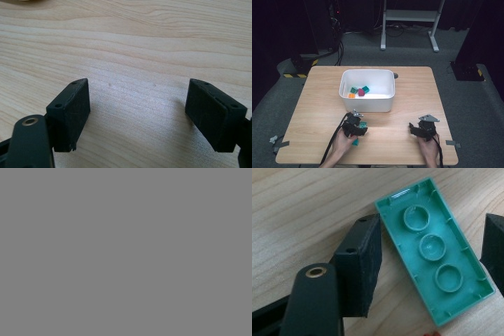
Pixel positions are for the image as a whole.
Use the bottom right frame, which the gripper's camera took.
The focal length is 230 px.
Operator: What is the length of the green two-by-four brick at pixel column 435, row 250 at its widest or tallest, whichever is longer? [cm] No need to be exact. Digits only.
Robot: 6
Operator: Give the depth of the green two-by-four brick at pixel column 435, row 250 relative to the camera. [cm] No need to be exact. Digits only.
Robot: 11
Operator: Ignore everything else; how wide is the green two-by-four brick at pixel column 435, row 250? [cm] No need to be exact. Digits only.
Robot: 3
